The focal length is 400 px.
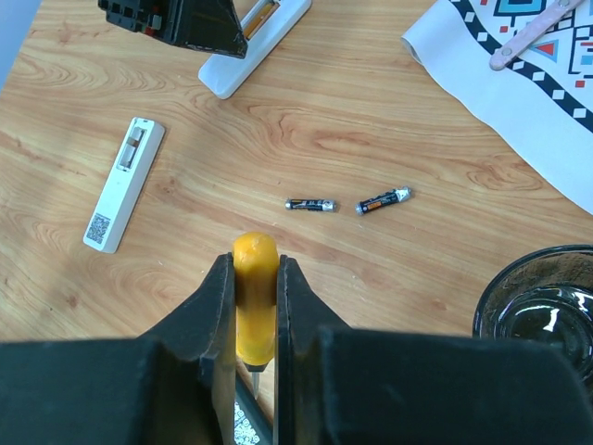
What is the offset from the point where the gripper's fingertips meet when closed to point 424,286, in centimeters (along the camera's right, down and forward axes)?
(11.3, 2.9, 14.9)

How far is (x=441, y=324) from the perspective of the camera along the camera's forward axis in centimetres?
28.7

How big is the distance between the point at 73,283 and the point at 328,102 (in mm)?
336

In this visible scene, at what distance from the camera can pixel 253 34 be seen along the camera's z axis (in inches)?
15.22

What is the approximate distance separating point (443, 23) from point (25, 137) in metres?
0.541

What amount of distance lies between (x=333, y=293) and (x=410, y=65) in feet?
0.654

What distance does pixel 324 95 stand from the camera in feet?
1.194

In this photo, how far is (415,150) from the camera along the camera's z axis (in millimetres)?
322

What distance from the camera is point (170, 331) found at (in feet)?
0.257

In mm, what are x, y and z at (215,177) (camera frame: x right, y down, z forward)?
(-81, -44, 387)

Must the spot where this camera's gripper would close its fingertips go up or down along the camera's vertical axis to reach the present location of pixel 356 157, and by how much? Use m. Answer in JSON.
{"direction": "up", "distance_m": 0.072}

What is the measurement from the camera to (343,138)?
1.140 ft

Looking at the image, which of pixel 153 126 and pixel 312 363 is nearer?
pixel 312 363

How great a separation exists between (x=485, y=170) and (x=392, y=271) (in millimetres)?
99

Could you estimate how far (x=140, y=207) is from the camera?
414mm

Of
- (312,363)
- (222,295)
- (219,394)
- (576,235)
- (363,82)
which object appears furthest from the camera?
(363,82)

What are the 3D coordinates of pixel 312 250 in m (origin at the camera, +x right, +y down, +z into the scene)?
(0.012, 0.023, 0.333)

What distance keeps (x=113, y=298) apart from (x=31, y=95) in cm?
36.1

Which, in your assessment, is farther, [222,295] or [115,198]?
[115,198]

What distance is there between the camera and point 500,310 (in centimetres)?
20.8

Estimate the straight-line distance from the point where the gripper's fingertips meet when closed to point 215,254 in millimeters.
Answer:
226

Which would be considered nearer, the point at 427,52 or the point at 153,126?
the point at 427,52

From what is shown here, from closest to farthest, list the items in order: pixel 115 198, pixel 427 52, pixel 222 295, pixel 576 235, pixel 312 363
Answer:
pixel 312 363
pixel 222 295
pixel 576 235
pixel 427 52
pixel 115 198

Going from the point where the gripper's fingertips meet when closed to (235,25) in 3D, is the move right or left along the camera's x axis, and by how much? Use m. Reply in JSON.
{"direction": "left", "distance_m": 0.027}

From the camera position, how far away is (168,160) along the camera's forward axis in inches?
16.34

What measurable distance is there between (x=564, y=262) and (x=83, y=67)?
0.570 metres

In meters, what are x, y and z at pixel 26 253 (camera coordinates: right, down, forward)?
(-0.340, 0.039, 0.466)
